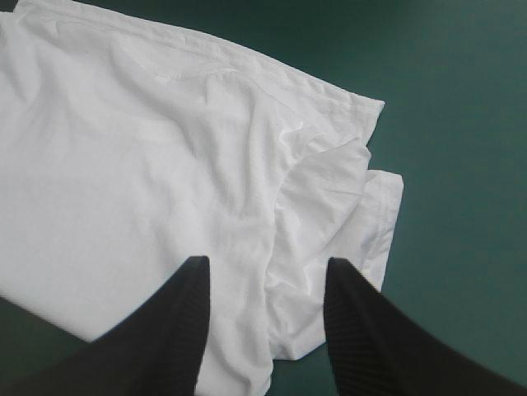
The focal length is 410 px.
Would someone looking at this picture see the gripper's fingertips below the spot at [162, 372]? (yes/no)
No
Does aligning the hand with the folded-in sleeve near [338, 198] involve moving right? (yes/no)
Yes
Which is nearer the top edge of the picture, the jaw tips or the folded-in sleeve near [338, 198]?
The folded-in sleeve near [338, 198]
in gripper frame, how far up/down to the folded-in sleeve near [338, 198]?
6.0 cm down
